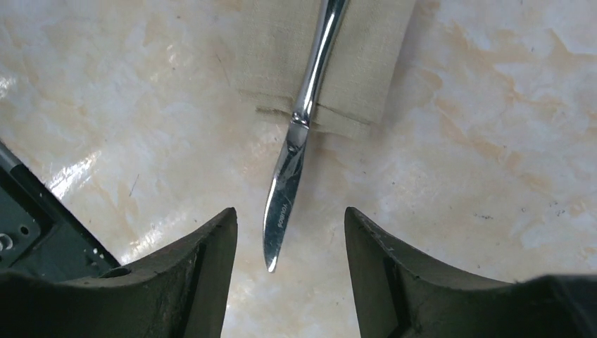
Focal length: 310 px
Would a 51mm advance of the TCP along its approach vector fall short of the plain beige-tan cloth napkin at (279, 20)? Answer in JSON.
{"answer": true}

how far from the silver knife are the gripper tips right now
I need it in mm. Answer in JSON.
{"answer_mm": 28}

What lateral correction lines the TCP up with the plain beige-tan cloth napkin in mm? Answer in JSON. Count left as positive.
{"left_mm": 5}

